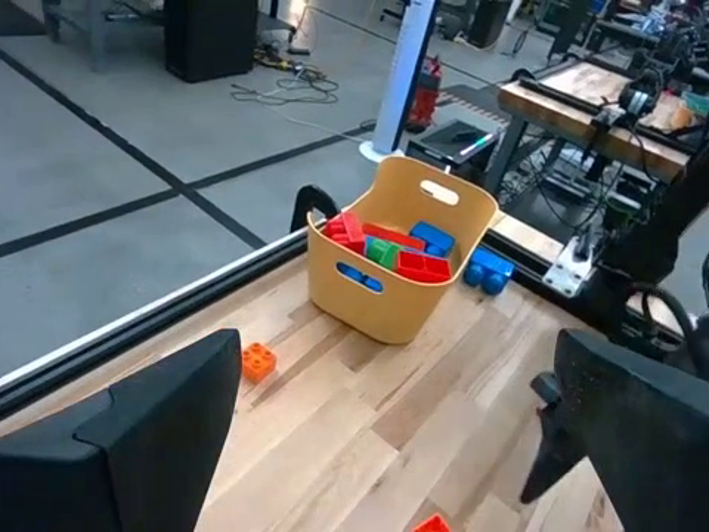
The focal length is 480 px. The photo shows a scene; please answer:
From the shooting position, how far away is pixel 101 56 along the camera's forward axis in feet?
10.089

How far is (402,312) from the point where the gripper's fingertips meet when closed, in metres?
0.431

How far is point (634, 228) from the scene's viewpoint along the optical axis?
23.82 inches

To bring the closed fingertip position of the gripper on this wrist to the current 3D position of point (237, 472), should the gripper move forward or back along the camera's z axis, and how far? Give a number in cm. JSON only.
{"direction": "forward", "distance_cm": 31.6}

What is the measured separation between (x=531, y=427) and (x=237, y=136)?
103.70 inches

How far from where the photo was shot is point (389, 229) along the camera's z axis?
74.3 centimetres

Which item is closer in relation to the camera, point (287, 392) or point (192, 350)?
point (192, 350)

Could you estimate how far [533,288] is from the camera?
2.411ft

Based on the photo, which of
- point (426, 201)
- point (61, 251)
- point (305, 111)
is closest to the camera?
point (426, 201)

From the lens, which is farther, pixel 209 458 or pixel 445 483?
pixel 445 483

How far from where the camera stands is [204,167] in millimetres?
2484

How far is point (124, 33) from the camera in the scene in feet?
12.341

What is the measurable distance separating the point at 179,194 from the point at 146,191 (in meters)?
0.144

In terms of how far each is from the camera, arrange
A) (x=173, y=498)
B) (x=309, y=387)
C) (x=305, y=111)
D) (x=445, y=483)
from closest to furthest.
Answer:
(x=173, y=498), (x=445, y=483), (x=309, y=387), (x=305, y=111)

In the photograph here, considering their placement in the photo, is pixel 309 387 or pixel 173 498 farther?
pixel 309 387

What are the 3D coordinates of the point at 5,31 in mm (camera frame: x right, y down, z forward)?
(-2416, -1619, 3314)

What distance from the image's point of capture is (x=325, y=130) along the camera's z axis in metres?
3.160

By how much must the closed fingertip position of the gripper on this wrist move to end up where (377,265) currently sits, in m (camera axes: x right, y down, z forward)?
(0.013, -0.021, 0.399)

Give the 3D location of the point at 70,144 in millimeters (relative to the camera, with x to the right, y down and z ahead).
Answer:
(-1426, -611, 2402)

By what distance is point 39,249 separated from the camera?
1.798 metres

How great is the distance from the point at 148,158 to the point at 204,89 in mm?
1037

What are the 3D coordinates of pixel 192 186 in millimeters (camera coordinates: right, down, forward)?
(-784, -383, 2331)

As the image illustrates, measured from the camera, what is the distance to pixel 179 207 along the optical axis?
2177 mm

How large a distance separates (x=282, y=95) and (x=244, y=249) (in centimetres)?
182.2

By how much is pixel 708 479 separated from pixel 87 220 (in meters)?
2.239

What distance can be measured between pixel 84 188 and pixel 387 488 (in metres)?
2.170

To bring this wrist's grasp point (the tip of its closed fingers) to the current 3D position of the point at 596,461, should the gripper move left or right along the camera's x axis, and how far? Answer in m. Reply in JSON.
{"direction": "right", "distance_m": 0.036}
